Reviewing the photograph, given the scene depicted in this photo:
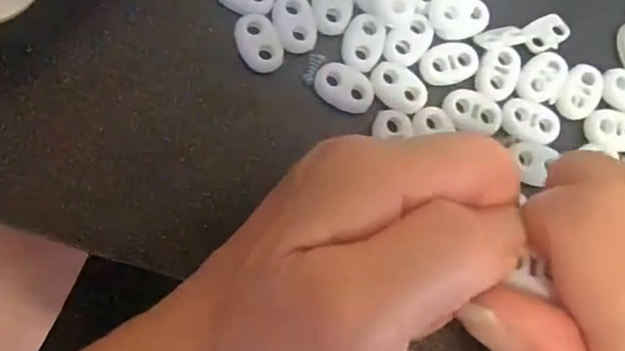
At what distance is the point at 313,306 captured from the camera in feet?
0.384

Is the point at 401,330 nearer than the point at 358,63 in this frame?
Yes

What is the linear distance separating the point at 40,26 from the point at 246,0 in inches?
2.98

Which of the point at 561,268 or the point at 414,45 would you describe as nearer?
the point at 561,268

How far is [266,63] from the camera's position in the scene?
209 millimetres

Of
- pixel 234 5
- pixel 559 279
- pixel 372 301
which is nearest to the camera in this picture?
pixel 372 301

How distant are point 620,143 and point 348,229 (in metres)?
0.152

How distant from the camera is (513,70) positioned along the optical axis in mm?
224

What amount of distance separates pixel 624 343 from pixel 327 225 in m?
0.068

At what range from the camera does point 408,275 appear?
0.120 metres

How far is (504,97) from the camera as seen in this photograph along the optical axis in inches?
8.80

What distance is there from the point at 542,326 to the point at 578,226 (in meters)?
0.025

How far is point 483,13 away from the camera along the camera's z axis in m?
0.227

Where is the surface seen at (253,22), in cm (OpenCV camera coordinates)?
(-2.2, -5.6, 20.9)

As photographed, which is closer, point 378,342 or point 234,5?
point 378,342

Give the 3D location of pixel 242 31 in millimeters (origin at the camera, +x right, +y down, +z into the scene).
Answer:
(-26, -53, 207)

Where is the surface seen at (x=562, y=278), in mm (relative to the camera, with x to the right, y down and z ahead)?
(57, 23, 136)

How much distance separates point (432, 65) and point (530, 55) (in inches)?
1.67

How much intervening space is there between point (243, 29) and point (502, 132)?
0.345ft

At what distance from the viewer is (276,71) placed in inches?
8.33

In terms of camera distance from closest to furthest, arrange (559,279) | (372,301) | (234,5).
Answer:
(372,301)
(559,279)
(234,5)

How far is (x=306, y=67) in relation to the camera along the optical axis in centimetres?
21.3

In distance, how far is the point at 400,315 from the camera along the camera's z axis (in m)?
0.121
